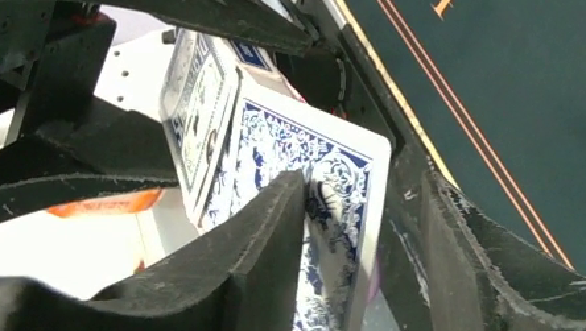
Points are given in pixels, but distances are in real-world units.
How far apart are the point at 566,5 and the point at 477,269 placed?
298 millimetres

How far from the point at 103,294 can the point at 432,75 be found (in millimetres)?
373

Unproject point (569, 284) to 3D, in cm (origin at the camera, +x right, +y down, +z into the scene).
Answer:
(3.7, 1.6, 7.4)

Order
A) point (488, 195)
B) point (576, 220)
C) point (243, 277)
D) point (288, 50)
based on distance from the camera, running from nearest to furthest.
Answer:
point (243, 277), point (288, 50), point (576, 220), point (488, 195)

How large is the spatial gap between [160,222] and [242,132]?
719 mm

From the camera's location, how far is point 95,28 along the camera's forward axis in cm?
23.0

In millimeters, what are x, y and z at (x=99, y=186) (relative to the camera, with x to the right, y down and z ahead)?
(-73, 7, 232)

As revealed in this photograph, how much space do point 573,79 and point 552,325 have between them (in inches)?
12.55

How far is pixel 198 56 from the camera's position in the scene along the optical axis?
233mm

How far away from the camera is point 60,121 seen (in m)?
0.23

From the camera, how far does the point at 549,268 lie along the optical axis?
82 mm

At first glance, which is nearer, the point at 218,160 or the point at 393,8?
the point at 218,160

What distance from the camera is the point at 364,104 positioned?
0.47 metres

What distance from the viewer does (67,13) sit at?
220 mm

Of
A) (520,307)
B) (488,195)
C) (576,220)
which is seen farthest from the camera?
(488,195)

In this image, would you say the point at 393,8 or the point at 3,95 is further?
the point at 393,8

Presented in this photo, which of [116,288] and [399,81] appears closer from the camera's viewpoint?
[116,288]

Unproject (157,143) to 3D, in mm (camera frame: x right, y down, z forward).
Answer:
(-56, -10, 252)

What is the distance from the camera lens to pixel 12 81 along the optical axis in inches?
8.32

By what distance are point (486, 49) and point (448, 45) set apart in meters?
0.04

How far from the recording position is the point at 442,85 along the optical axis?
410mm

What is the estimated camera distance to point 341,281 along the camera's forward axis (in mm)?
138
